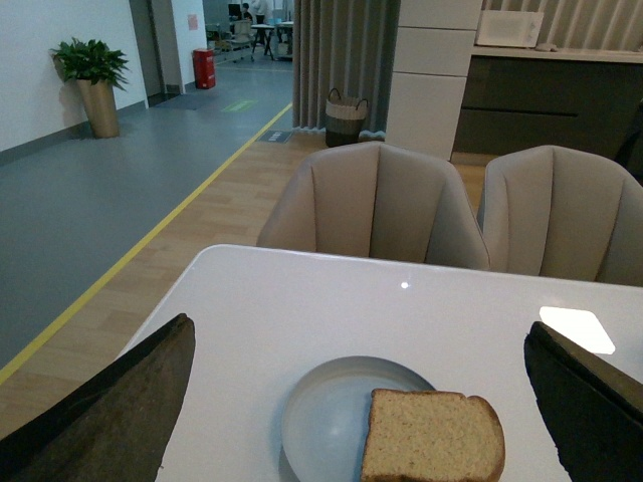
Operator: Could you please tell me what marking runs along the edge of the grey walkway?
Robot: A yellow line
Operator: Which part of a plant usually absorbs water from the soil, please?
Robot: The roots
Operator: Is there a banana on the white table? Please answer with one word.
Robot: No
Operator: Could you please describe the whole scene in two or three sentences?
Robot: A slice of bread rests partly on a round plate on a glossy white table, with two padded beige chairs on the far side. Behind them are a curtain, pale and dark cabinets and a basket on a wood-look floor. To the left, a grey walkway leads past a potted plant towards a work area in the distance.
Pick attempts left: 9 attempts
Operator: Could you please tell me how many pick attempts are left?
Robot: 9 attempts
Operator: What's the camera depth reading for the plate @ (327, 417)?
Robot: Seen from the camera, the plate @ (327, 417) lies at a depth of 47.9 centimetres.
